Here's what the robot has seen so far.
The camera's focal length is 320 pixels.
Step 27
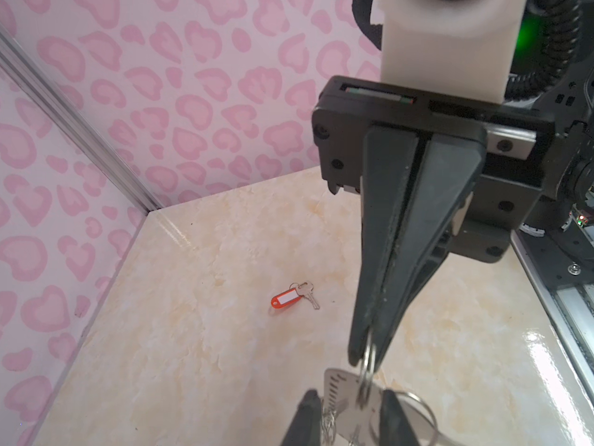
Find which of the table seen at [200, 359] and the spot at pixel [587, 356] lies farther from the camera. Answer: The farther one is the table seen at [200, 359].
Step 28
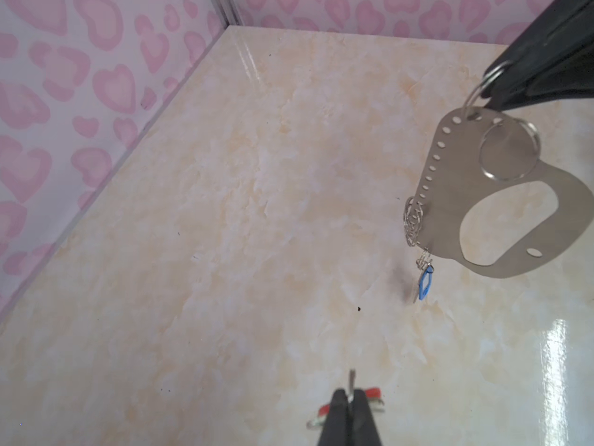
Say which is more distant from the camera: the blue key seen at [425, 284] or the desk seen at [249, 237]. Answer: The desk.
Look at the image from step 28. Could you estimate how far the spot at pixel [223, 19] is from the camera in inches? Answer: About 28.6 inches.
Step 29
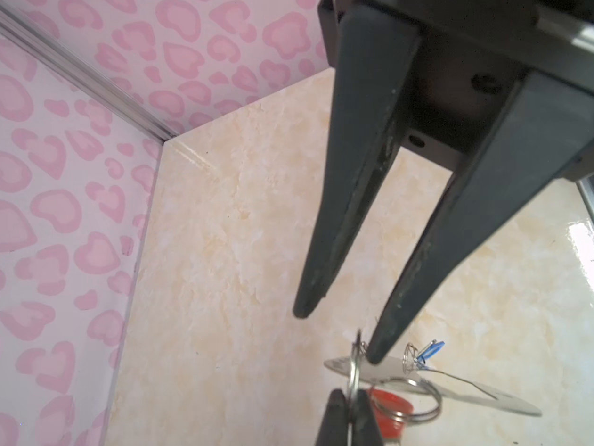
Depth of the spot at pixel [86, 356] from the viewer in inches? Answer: 23.0 inches or so.
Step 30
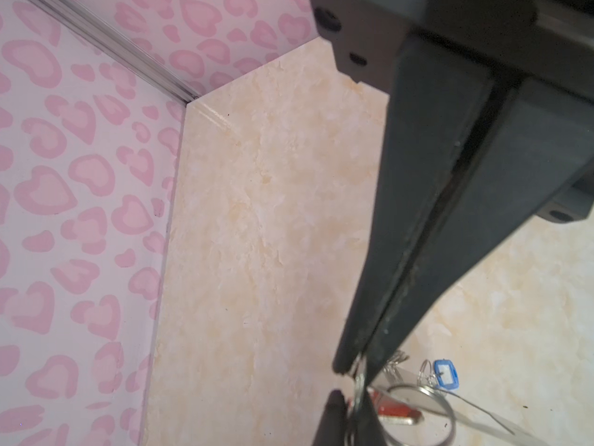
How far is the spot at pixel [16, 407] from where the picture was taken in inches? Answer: Roughly 19.5 inches from the viewpoint.
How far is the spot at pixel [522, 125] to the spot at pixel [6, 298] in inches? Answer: My estimate is 25.3 inches.
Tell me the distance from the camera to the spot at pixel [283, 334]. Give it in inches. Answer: 18.1 inches.
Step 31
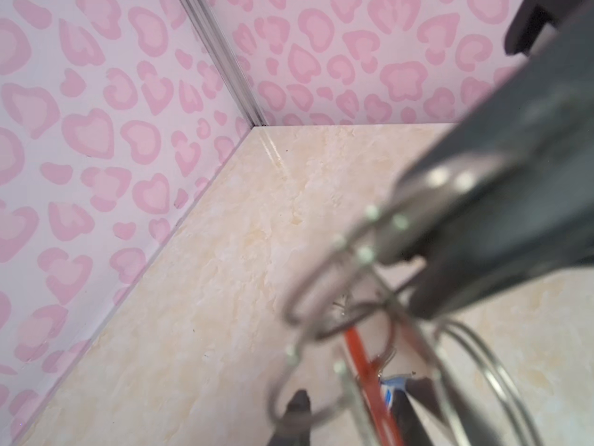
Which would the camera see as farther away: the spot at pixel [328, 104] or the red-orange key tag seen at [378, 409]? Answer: I think the spot at pixel [328, 104].
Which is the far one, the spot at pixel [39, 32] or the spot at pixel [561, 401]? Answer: That would be the spot at pixel [39, 32].
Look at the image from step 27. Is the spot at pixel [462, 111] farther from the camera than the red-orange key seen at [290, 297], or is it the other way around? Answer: The red-orange key seen at [290, 297].
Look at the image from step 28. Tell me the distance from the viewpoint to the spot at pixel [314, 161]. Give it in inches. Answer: About 18.1 inches.
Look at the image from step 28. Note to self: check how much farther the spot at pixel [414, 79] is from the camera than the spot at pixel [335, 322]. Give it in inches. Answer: Just about 5.7 inches.
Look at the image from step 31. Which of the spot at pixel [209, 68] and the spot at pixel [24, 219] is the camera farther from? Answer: Looks like the spot at pixel [209, 68].
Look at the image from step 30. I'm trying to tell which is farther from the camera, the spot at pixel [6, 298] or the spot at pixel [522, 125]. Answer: The farther one is the spot at pixel [6, 298].
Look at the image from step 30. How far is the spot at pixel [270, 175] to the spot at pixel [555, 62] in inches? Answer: It comes to 20.2 inches.
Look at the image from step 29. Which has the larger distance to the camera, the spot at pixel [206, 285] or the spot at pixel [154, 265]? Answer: That would be the spot at pixel [154, 265].
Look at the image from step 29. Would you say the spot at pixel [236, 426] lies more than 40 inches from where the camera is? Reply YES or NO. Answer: NO
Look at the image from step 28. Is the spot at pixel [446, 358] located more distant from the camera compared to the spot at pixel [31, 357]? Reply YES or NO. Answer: NO
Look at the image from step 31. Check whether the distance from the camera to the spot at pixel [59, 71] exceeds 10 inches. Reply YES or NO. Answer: YES
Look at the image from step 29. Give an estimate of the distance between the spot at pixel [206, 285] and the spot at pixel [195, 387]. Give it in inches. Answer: The distance is about 5.5 inches.
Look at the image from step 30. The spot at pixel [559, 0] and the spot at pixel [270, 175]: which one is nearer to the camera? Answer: The spot at pixel [559, 0], by the look of it.
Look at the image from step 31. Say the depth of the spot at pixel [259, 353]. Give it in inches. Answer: Roughly 16.1 inches.
